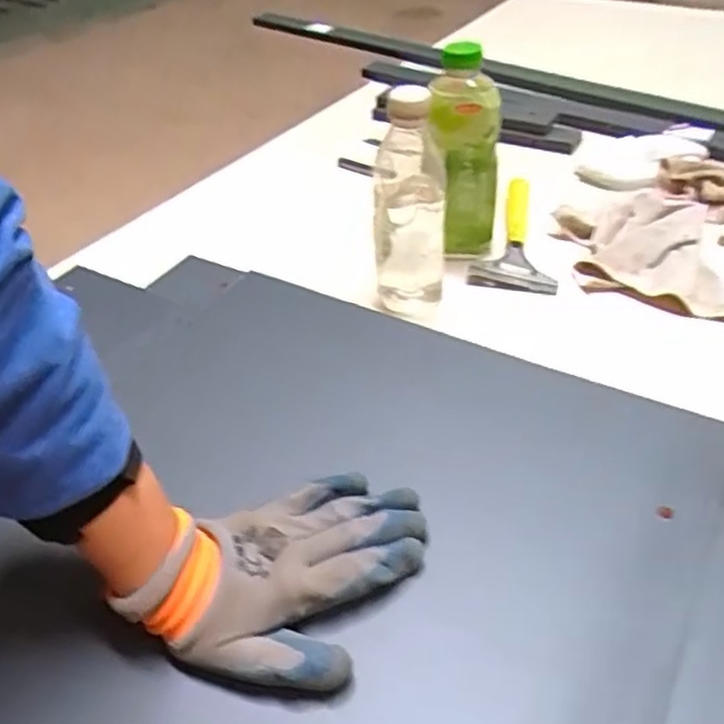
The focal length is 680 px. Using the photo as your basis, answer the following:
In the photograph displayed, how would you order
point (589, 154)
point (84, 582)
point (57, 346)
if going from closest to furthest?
1. point (57, 346)
2. point (84, 582)
3. point (589, 154)

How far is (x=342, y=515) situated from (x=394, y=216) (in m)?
0.369

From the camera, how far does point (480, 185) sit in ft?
2.419

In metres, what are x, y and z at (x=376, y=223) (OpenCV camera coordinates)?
(0.016, -0.148, 0.722)

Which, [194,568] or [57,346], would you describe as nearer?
[57,346]

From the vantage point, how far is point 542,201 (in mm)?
841

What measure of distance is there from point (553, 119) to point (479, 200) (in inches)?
14.78

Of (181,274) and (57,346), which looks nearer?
(57,346)

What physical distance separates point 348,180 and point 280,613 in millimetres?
779

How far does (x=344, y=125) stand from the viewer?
40.38 inches

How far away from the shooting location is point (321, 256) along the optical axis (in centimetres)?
126.4

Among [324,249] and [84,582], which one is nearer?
[84,582]

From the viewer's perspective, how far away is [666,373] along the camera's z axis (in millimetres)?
710

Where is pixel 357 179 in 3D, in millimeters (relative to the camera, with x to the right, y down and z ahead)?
(-7, -274, 1015)

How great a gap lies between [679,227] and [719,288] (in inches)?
3.06

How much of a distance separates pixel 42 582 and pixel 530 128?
881mm

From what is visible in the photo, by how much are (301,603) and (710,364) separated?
511mm

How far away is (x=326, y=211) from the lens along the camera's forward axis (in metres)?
1.166

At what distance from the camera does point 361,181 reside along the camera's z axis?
101.2 centimetres

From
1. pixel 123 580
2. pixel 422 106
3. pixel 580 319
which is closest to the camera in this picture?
pixel 123 580

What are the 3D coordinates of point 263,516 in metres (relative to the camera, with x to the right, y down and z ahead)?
(-0.061, 0.096, 0.420)

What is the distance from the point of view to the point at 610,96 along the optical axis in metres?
1.116

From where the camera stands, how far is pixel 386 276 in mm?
789
